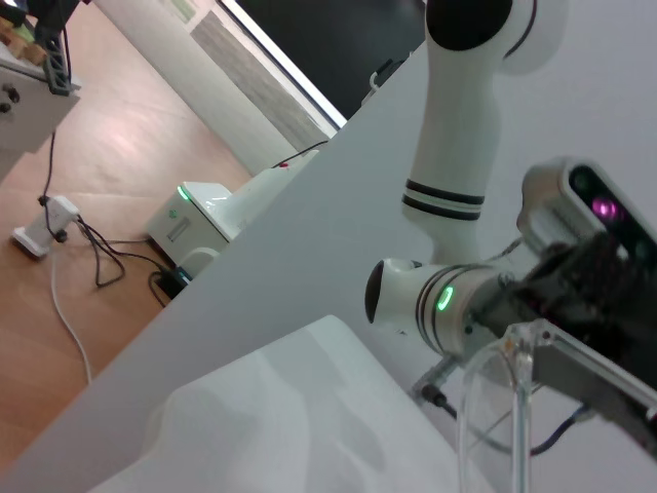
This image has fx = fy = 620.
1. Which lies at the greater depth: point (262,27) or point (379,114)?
point (262,27)
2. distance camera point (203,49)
466 cm
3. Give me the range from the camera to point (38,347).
143 cm
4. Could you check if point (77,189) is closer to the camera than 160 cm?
no
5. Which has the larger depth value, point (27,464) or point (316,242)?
point (27,464)
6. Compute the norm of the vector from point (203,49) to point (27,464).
416 cm
